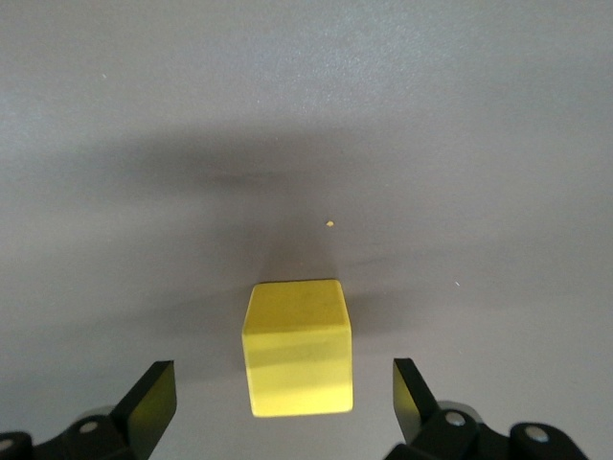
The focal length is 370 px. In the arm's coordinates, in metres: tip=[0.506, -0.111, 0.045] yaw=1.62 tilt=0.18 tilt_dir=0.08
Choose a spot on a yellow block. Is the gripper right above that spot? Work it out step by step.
Yellow block: pixel (298, 348)
Where the gripper would land: (285, 356)
Error right in the image ~ 0.006 m
Error up in the image ~ 0.004 m
Image right, in the arm's axes = (cos(yaw), sin(yaw)) = (cos(1.62), sin(1.62)) = (-0.049, 0.999)
Image up, in the arm's axes = (-sin(yaw), cos(yaw)) = (-0.999, -0.049)
Move = error right * image right + error up * image up = 0.006 * (-0.049, 0.999) + 0.004 * (-0.999, -0.049) = (-0.004, 0.006) m
Target = tip + move = (0.506, -0.111) + (-0.004, 0.006) = (0.502, -0.105) m
Length of the move = sqrt((-0.004)**2 + 0.006**2) = 0.007 m
Lined up (within 0.02 m)? 0.007 < 0.02, so yes
